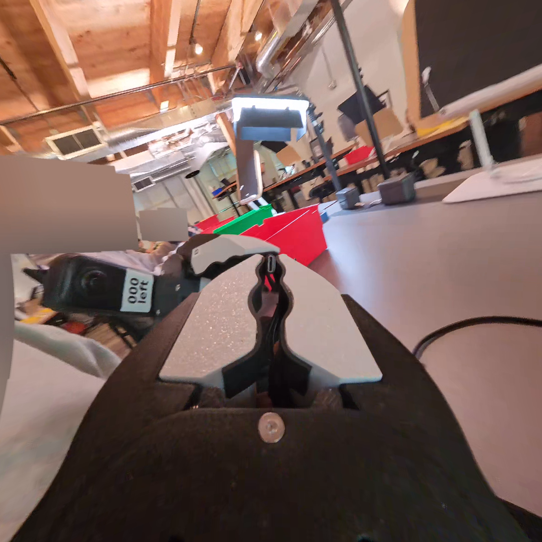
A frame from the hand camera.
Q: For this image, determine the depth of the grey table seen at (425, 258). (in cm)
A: That's 32.8 cm.
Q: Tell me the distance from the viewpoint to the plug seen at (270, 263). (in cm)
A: Close to 12.5 cm.
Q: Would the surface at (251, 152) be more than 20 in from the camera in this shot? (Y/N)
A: Y
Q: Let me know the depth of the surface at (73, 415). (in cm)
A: 17.1 cm.
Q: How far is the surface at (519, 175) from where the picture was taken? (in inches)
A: 15.7 in from the camera.
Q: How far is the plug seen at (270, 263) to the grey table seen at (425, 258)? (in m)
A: They're about 0.302 m apart.
